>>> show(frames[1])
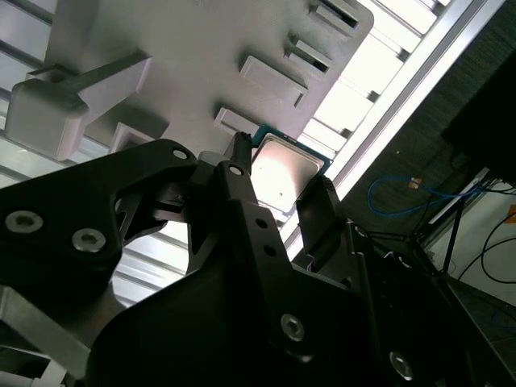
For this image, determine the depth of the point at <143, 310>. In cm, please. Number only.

6.1

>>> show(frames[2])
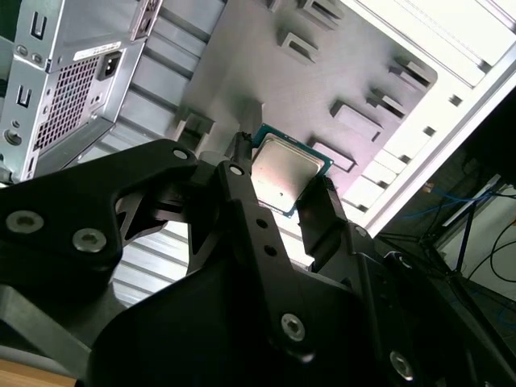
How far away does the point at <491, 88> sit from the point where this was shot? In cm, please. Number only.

33.5

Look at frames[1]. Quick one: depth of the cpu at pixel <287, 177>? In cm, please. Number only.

14.9

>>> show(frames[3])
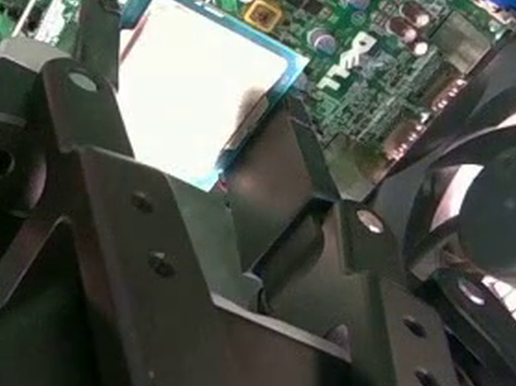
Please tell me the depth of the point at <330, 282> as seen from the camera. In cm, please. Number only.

11.5

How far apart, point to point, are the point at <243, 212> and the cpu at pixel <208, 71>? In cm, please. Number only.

2.9

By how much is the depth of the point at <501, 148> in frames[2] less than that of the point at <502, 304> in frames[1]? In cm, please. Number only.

47.2

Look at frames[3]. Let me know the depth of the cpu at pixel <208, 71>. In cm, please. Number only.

14.6

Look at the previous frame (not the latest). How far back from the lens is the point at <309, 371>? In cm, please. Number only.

6.3

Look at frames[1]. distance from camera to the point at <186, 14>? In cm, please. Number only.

24.3

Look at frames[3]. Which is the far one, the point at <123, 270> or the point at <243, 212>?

point at <243, 212>

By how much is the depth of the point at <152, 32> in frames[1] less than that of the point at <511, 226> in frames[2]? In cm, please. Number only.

105.9

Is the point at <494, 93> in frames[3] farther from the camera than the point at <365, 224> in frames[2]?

No

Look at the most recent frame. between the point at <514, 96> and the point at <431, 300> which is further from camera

point at <514, 96>

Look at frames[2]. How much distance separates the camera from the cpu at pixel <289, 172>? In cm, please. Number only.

15.5

